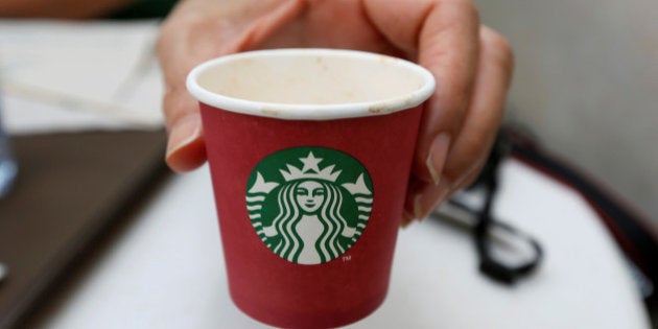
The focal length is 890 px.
- What is the longest measurement of the white cup rim?
- 6cm
